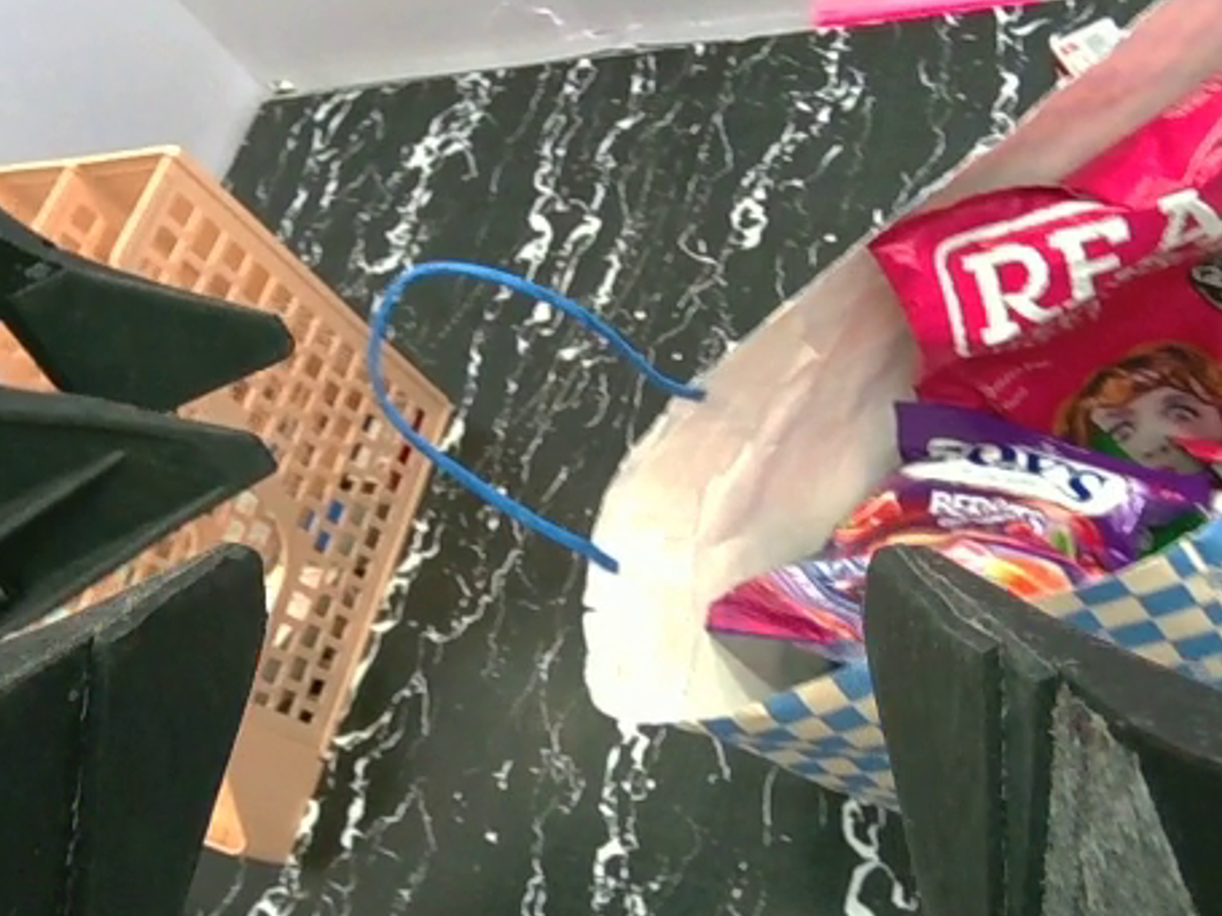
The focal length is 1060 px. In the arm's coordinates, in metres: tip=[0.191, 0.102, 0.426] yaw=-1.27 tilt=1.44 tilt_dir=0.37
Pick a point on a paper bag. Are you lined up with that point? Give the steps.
Paper bag: at (761, 495)
Spot straight below the gripper: (979, 909)
Error right in the picture ≈ -0.040 m
Error up in the picture ≈ 0.143 m
Picture right, in the arm's axes = (cos(yaw), sin(yaw)) = (cos(-1.27), sin(-1.27)) = (0.296, -0.955)
Picture up, in the arm's axes = (-sin(yaw), cos(yaw)) = (0.955, 0.296)
Move = error right × picture right + error up × picture up = -0.040 × (0.296, -0.955) + 0.143 × (0.955, 0.296) = (0.125, 0.081) m
New position = tip + move = (0.191, 0.102) + (0.125, 0.081) = (0.316, 0.183) m
Length of the move = √(0.125² + 0.081²) = 0.149 m
Lined up (within 0.02 m)? 0.149 ≥ 0.02, so no
